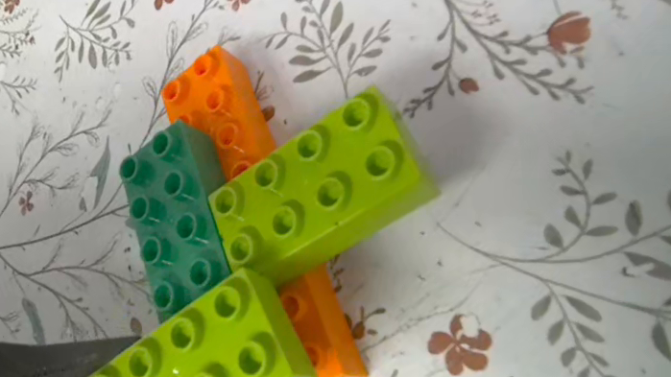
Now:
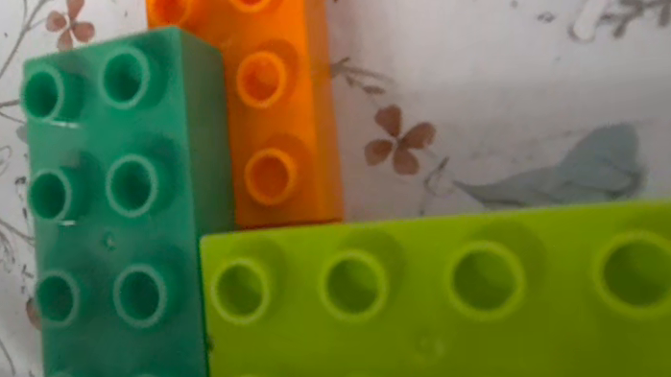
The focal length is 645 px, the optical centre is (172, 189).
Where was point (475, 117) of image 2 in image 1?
hidden
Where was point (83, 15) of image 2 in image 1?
hidden
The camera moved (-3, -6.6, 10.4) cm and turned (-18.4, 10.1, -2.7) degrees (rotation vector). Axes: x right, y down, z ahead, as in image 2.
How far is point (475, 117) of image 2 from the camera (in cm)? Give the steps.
Match in image 1: hidden, so can't triangulate
Estimated depth: about 11.9 cm
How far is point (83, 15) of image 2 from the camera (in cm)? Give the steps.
Match in image 1: hidden, so can't triangulate
Estimated depth: about 16.0 cm
